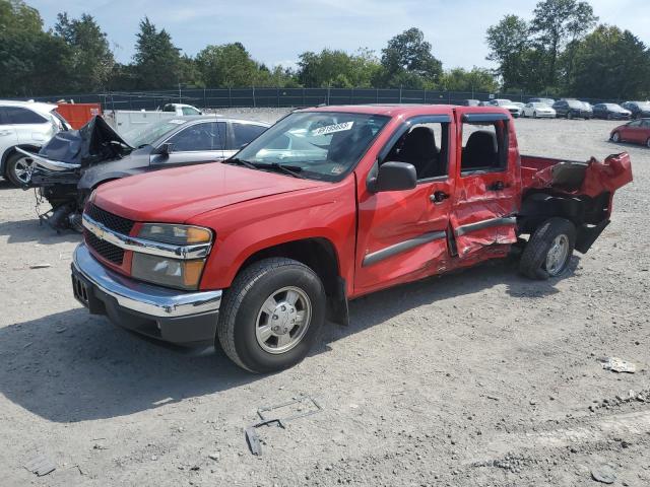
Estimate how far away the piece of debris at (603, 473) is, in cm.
290.2
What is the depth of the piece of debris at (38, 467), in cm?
285.9
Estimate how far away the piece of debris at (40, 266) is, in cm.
621.5
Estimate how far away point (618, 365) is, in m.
4.133
